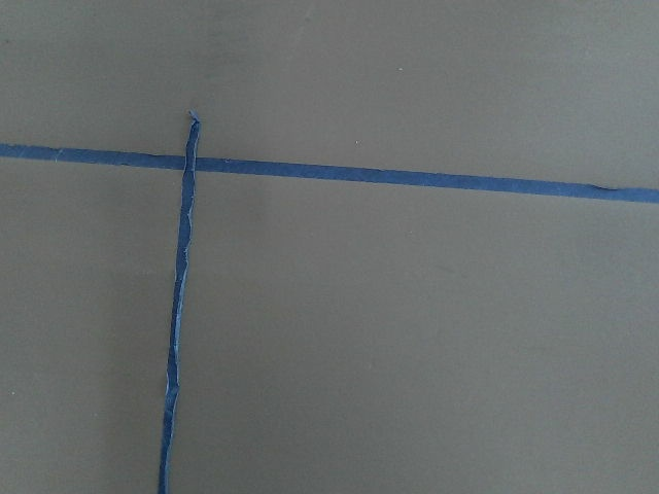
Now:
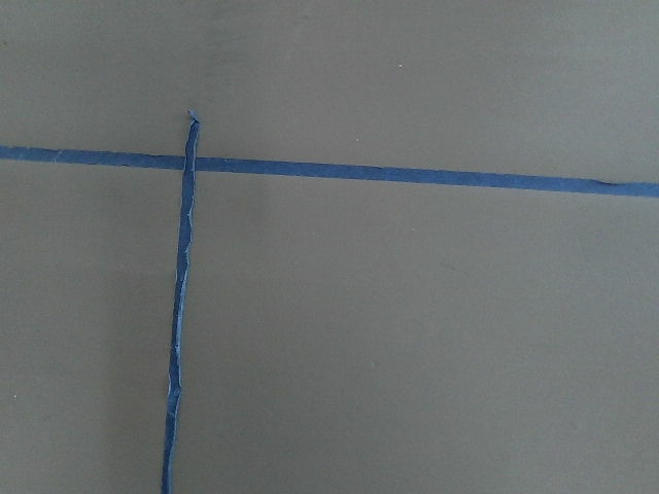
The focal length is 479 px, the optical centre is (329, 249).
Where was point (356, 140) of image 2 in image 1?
[356, 142]
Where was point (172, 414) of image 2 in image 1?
[170, 412]
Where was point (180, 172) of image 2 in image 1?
[180, 172]
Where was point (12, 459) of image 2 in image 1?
[10, 456]
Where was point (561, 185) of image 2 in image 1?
[559, 190]
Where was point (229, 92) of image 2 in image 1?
[230, 92]
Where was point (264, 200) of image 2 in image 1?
[263, 201]
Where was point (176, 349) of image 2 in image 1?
[175, 348]
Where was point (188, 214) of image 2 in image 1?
[188, 214]
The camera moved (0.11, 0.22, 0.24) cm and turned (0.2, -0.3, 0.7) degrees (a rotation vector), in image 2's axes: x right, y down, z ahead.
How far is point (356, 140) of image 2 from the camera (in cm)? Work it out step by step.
Same point in image 1: (356, 142)
Lens distortion: small
Without the rotation = (356, 142) rotated by (-0.2, 0.3, -0.7) degrees = (357, 143)
Disparity in y = 143 - 140 = 3 px, too small to triangulate
Estimated depth ≈ 34.4 cm
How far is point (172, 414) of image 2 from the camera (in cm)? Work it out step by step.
Same point in image 1: (170, 412)
Lens distortion: small
Without the rotation = (170, 412) rotated by (-0.2, 0.3, -0.7) degrees = (175, 416)
Disparity in x = 175 - 172 = 3 px, too small to triangulate
Estimated depth ≈ 34.5 cm
